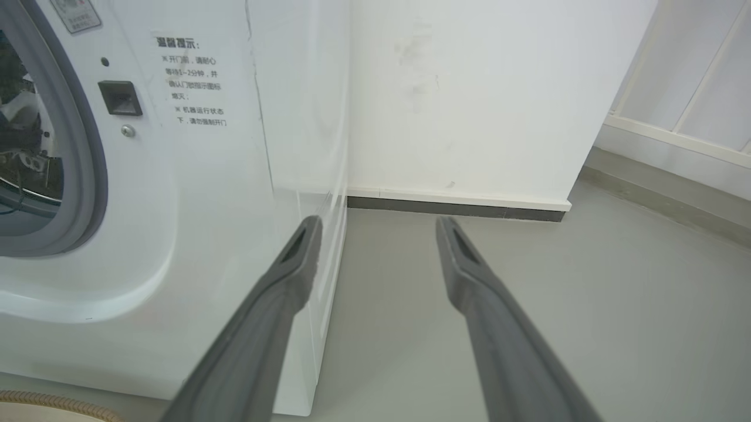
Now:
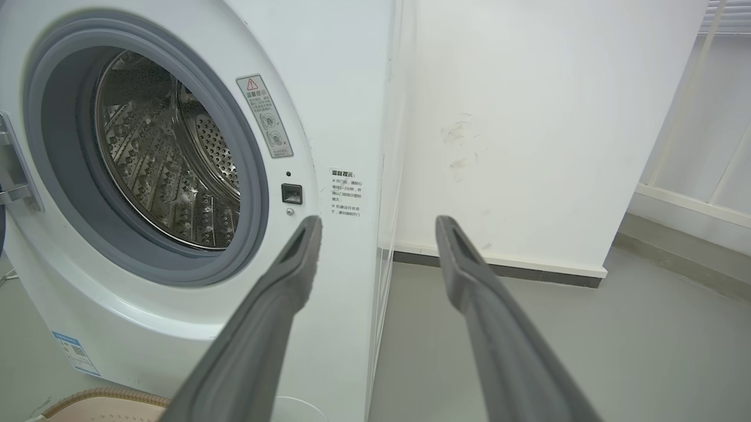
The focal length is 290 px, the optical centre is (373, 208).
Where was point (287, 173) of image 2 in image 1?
[103, 61]
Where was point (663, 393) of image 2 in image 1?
[626, 324]
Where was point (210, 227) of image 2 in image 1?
hidden
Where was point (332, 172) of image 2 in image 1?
[157, 42]
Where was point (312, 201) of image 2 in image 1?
[151, 108]
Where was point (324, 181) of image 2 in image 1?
[149, 61]
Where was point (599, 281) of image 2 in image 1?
[563, 215]
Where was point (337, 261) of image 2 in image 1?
[214, 205]
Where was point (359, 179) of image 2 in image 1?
[208, 52]
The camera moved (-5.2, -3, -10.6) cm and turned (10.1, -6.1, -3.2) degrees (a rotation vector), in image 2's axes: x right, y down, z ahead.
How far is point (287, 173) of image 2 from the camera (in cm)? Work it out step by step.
In image 1: (103, 61)
Lens distortion: too large to triangulate
Depth ≈ 30.7 cm
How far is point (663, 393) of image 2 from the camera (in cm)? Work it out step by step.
In image 1: (626, 324)
Lens distortion: too large to triangulate
Depth ≈ 60.7 cm
